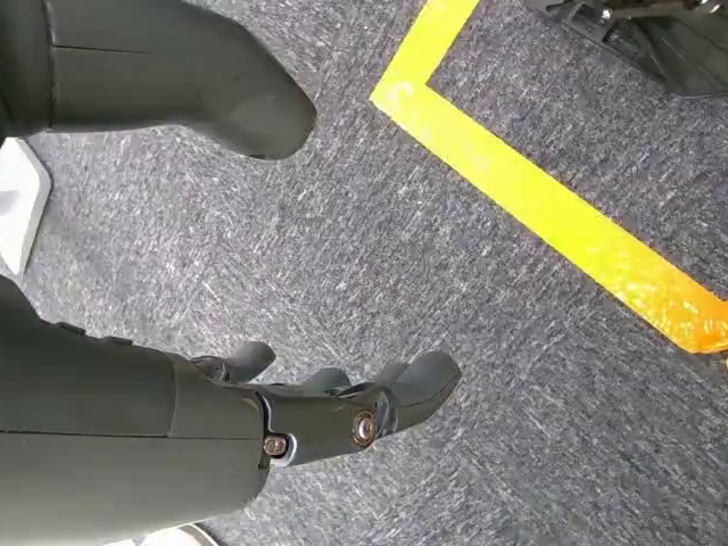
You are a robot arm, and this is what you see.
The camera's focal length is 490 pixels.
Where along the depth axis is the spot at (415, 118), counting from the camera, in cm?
Somewhere near 64.7cm.

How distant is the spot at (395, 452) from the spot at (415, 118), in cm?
Just about 47.1cm.

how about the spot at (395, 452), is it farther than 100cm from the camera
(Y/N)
N

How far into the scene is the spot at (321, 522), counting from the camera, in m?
About 0.816m from the camera.

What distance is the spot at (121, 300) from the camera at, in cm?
Estimated at 100.7cm.

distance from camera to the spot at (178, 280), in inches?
Roughly 35.8in.

